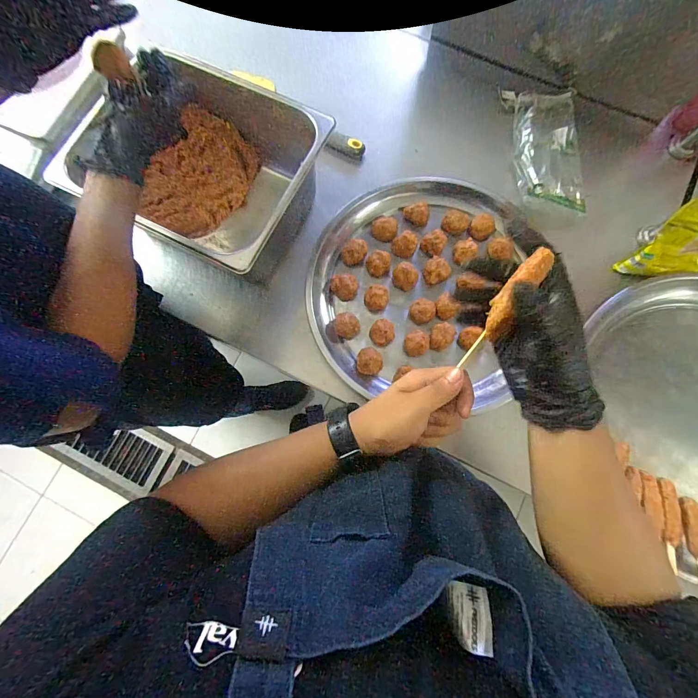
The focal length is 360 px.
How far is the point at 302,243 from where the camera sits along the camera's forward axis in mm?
621

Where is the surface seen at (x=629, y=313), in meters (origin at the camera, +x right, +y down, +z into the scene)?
(0.430, -0.054, 0.555)

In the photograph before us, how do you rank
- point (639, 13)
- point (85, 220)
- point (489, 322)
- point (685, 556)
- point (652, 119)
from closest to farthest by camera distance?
point (489, 322), point (85, 220), point (685, 556), point (639, 13), point (652, 119)

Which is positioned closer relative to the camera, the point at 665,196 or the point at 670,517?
the point at 670,517

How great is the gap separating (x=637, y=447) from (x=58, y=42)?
906 mm

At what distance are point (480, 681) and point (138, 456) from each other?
62.57 inches

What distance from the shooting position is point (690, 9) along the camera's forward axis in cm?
55.0

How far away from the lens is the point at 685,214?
0.497 m

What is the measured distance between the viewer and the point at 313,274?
0.583 m

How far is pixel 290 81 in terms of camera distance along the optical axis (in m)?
0.706

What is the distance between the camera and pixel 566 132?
64.3 cm

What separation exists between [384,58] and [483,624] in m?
0.910

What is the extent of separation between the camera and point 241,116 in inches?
23.65

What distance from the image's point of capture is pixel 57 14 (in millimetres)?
377

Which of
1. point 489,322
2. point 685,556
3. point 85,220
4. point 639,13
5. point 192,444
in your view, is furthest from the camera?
point 192,444

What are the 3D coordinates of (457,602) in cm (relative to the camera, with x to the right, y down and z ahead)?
(6.2, 14.5, 20.7)

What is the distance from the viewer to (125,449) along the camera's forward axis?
144.4 centimetres

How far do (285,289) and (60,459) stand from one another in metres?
1.472

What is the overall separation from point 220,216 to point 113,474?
132.2 centimetres

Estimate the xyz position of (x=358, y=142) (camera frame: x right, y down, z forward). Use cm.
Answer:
(1.7, -37.0, 64.9)

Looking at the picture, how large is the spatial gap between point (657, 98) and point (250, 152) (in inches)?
28.69

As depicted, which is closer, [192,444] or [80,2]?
[80,2]

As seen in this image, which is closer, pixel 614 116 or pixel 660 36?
pixel 660 36
